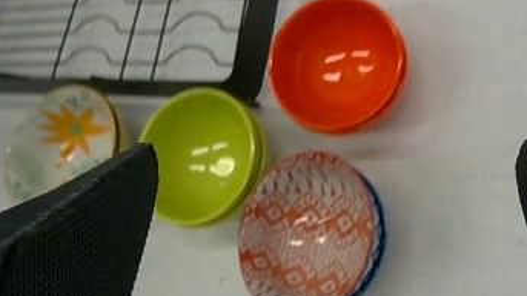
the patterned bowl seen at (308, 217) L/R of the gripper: left
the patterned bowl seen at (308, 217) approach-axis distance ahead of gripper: 13.3 cm
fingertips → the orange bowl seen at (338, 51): 36.8 cm
